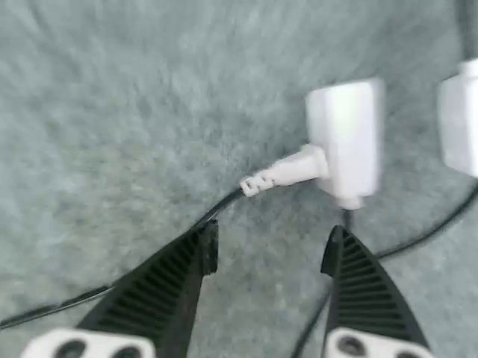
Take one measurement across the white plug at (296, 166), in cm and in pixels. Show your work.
Physical span ≈ 4.1 cm
Opposite edges: (241, 179), (326, 159)
Apparent span = √((326 - 241)² + (179 - 159)²) = 87 px
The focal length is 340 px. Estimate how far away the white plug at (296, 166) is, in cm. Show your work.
Distance from the camera = focal length · physical span / apparent span = 340 · 4.1 / 87 = 16.0 cm
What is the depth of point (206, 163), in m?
0.157
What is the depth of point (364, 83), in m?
0.139
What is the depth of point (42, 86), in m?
0.132
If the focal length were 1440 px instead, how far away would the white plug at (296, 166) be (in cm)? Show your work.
Distance from the camera = focal length · physical span / apparent span = 1440 · 4.1 / 87 = 67.9 cm
